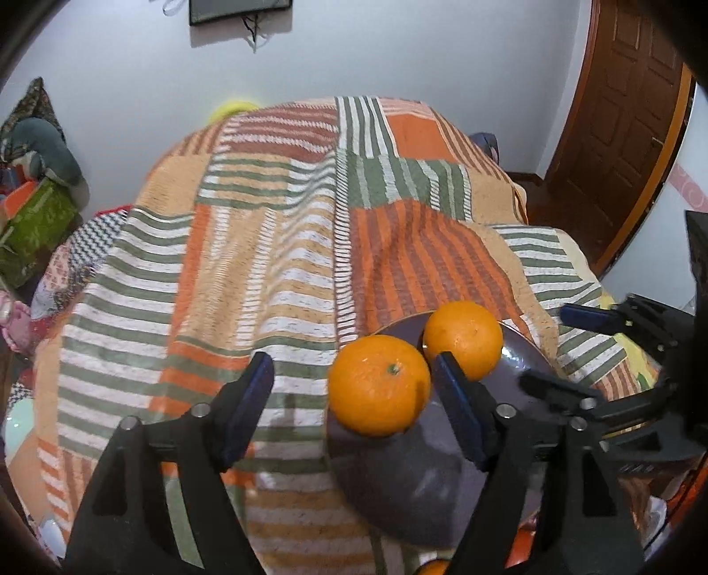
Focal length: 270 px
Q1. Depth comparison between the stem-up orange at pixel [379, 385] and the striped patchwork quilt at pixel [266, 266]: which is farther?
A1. striped patchwork quilt

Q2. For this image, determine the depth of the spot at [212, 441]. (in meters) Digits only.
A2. 0.061

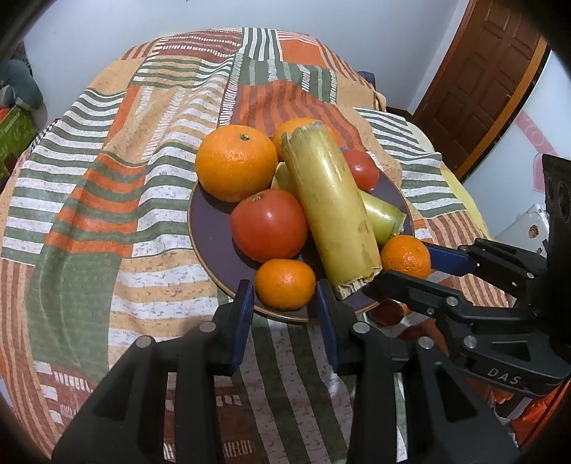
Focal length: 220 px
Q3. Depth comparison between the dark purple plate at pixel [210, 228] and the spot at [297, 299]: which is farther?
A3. dark purple plate at pixel [210, 228]

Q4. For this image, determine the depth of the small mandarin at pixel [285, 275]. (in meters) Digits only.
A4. 0.116

